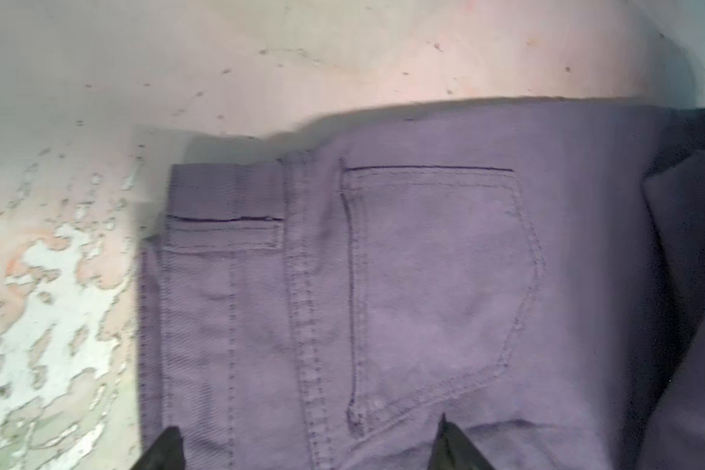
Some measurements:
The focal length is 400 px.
(1) Sideways, where's the trousers at pixel [220, 346] compared to the fingertips?
Solution: 3.8 centimetres to the left
(2) Depth to the trousers at pixel [220, 346], please.
Solution: approximately 17.7 centimetres
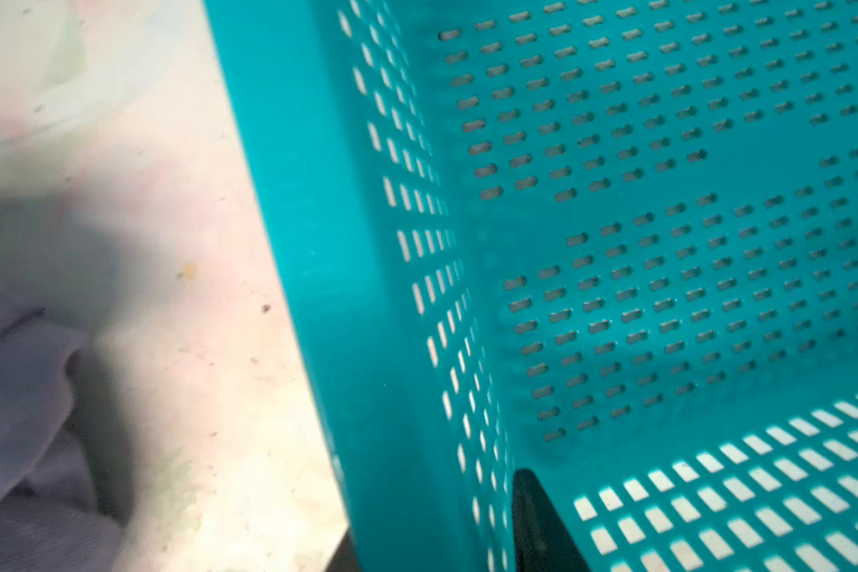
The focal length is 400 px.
(3) Sideways, where's the basket at pixel [302, 199] compared to the fingertips?
Solution: 2.0 centimetres to the left
(4) Depth to the basket at pixel [302, 199], please.
Solution: approximately 5.7 centimetres
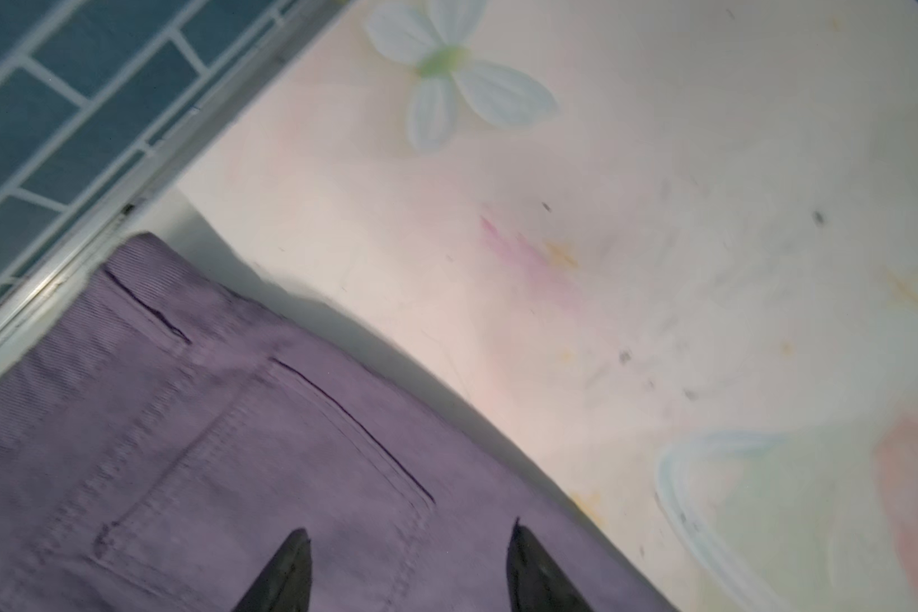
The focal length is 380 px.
(5) Sideways, where's the back pocket at pixel [244, 471] compared to the fingertips?
Solution: 8.8 centimetres to the left
(6) Depth to the back pocket at pixel [244, 471], please.
Solution: approximately 20.4 centimetres
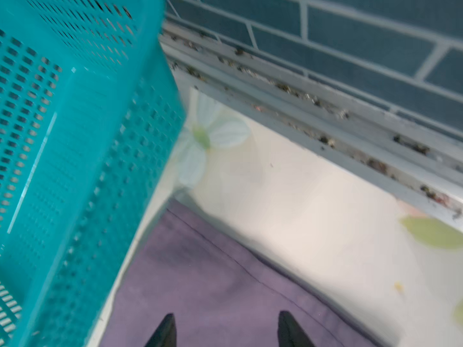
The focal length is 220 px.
(7) Sideways, where's the trousers at pixel [228, 290] compared to the fingertips?
Solution: 0.6 centimetres to the right
(8) Depth to the trousers at pixel [228, 290], please.
Solution: approximately 19.7 centimetres
